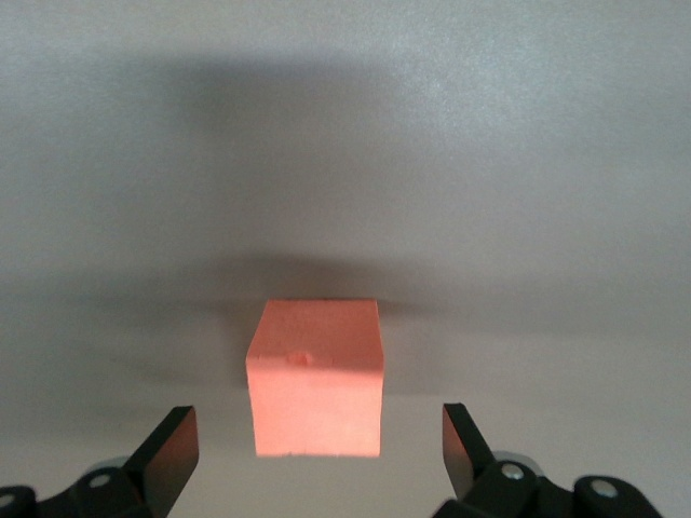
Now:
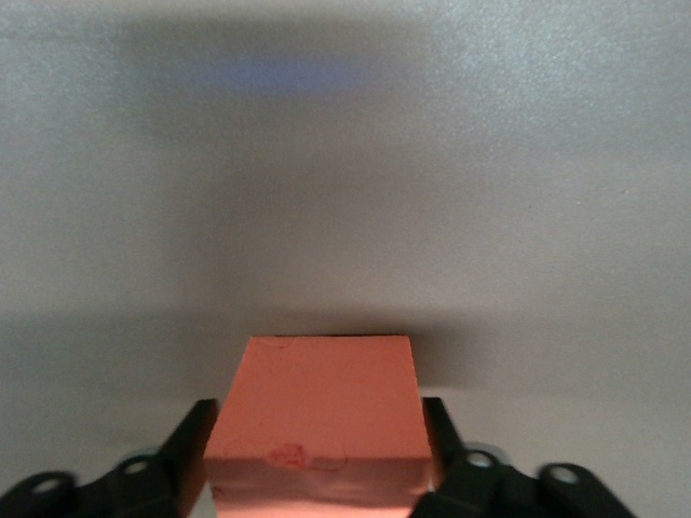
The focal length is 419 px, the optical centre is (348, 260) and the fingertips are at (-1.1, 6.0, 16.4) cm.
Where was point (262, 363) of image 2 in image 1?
[277, 314]
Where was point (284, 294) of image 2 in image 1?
[289, 253]
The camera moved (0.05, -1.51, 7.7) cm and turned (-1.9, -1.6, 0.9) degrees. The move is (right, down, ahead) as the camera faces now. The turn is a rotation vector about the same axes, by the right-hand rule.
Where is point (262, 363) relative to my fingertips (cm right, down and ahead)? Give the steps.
Match in image 1: (277, 314)
Lens distortion: small
Corrected for the turn = (277, 314) rotated by (1.9, 1.6, -0.9) degrees = (290, 301)
Disparity in y = 301 - 363 = -62 px
Pixels from centre = 301 - 260 = 41 px
Depth = (focal length × move down - pixels from centre × move ahead) / disparity = (419 × (-1.51) - 41 × 7.7) / (-62) = (-632.69 - 315.7) / (-62) = -948.39 / (-62) = 15.3 cm
Right of the camera = (x - centre x) × depth / focal length = (262 - 348) × 15.3 / 419 = -3.1 cm
Down from the camera = (y - centre y) × depth / focal length = (363 - 260) × 15.3 / 419 = 3.8 cm
Offset = (right, down, depth) - fingertips = (-3.1, 3.8, 15.3) - (-1.1, 6.0, 16.4) = (-2.0, -2.2, -1.1) cm
Between the fingers? no
